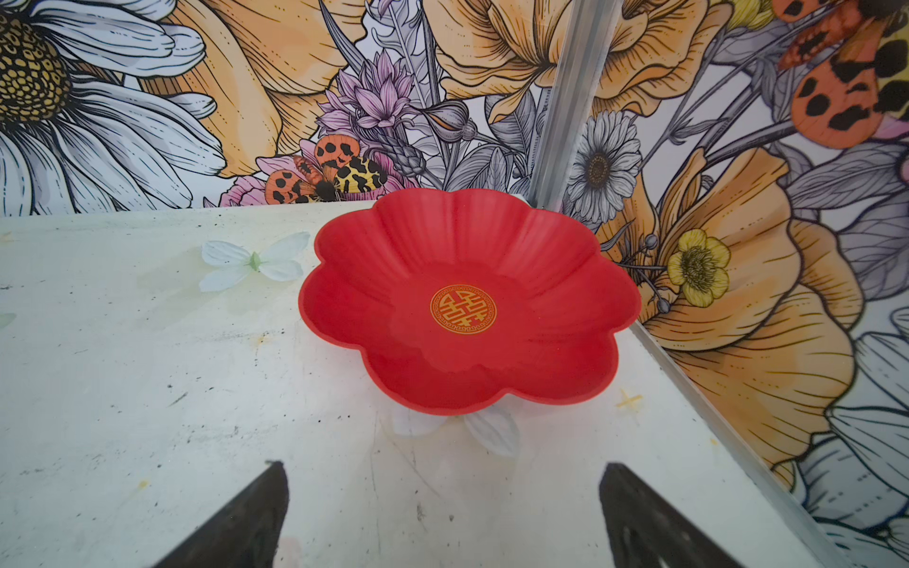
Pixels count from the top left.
Depth reading at the red flower-shaped plate near <475, 294>?
=> 30.0 centimetres
State whether the red flower-shaped plate near <475, 294> appears left or right of the gripper.
=> Right
